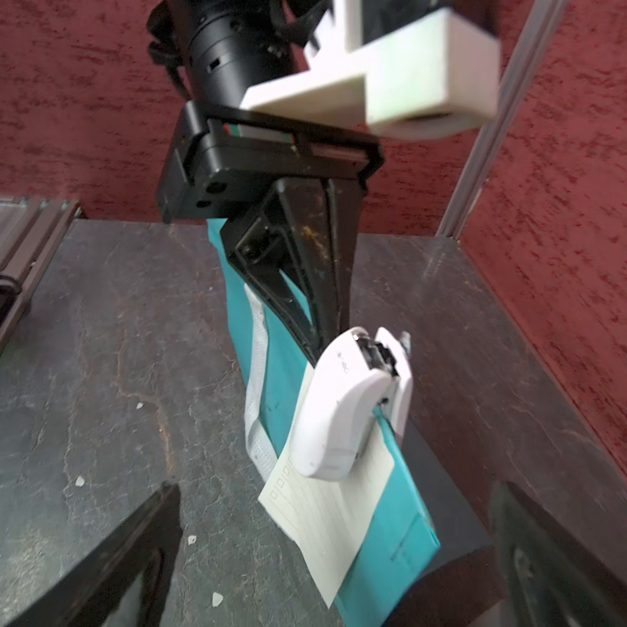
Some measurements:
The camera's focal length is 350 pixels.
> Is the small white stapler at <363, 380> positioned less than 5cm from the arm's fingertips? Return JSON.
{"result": true}
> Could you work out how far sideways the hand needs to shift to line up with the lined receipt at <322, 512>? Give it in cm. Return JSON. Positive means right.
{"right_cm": -0.6}
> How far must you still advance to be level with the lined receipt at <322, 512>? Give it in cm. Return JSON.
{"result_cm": 4.8}
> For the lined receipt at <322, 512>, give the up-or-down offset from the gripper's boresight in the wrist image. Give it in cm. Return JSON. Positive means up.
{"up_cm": -7.0}
